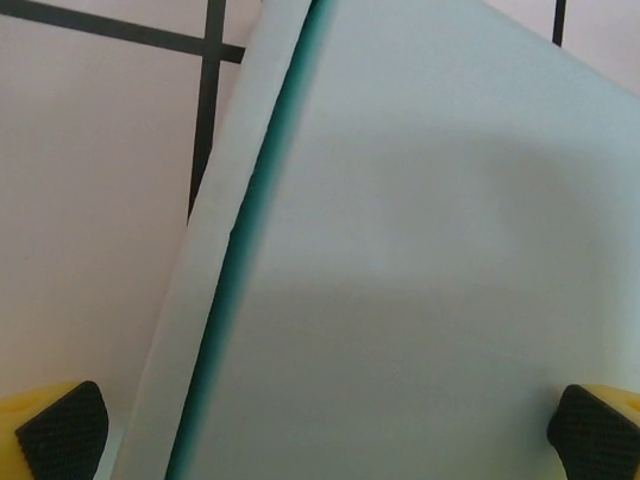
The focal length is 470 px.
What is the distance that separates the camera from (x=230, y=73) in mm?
107

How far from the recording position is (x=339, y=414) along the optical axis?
79 mm

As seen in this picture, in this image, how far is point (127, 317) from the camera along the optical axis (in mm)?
103

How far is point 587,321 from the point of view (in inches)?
3.77

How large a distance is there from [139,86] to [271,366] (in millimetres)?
67

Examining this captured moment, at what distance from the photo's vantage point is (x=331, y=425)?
7.8 cm

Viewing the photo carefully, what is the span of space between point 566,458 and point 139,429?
79 mm

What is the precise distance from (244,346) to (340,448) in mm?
26

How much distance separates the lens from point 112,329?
0.335ft

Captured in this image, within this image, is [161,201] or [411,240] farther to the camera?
[161,201]

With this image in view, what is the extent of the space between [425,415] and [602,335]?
4.4cm

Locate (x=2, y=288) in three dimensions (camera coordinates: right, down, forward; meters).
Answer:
(-0.064, 0.010, 0.094)

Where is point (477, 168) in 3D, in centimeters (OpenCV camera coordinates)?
(2.8, -1.3, 8.3)

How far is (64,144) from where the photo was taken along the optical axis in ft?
0.316

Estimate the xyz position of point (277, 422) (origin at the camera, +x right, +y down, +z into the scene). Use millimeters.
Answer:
(-7, 29, 74)

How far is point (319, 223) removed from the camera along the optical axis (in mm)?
73

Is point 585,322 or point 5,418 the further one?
point 585,322

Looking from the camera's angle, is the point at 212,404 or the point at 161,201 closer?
the point at 212,404

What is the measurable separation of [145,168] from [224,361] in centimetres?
5.2

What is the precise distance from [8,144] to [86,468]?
65mm

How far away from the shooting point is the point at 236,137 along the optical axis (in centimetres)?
6.8
